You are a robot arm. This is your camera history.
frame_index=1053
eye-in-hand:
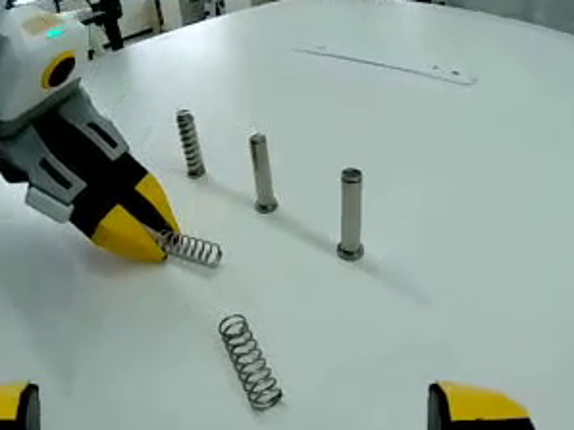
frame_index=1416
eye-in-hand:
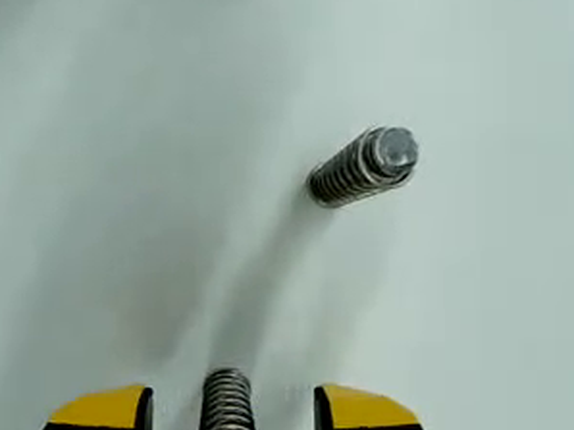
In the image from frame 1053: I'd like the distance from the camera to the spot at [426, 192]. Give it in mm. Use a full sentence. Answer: Measured from the camera, the spot at [426, 192] is 303 millimetres away.
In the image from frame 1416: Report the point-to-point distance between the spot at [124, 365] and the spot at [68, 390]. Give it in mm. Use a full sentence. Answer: Between the spot at [124, 365] and the spot at [68, 390], the distance is 26 millimetres.
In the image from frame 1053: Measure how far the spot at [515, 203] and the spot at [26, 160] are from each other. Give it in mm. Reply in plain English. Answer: Straight-line distance, the spot at [515, 203] to the spot at [26, 160]: 344 millimetres.
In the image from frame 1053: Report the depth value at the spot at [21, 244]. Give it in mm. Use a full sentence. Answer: The estimated depth of the spot at [21, 244] from the camera is 285 millimetres.
